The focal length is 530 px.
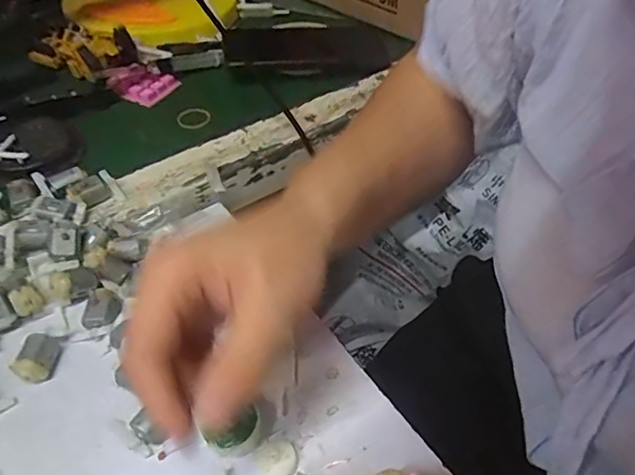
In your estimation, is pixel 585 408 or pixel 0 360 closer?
pixel 585 408

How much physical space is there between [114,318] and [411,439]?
0.679ft

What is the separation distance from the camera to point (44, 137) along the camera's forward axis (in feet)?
1.59

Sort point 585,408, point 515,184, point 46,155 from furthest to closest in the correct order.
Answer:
point 46,155 > point 515,184 > point 585,408

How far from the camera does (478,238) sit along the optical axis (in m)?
0.90

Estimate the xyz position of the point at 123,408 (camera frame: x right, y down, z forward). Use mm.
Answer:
(-118, 105, 324)

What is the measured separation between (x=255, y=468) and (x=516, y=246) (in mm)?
189

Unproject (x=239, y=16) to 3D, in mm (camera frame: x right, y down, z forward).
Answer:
(-90, -259, 659)

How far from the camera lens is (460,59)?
0.33m

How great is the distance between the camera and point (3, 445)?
0.31m

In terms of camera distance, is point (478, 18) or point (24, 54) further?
point (24, 54)

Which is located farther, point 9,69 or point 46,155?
point 9,69

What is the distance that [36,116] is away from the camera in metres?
0.52

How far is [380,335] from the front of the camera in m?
1.00

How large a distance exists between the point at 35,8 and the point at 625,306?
70.7cm

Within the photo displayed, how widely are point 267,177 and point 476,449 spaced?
0.29 meters

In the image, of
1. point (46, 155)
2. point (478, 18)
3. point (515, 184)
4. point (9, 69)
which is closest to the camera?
point (515, 184)

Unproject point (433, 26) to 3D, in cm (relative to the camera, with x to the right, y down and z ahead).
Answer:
(7.7, -13.8, 35.6)

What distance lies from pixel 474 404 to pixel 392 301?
22.74 inches

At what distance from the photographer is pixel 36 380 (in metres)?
0.34

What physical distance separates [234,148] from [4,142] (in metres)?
0.19

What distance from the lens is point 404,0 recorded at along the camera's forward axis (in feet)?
1.95

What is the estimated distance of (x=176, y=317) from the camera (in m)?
0.22
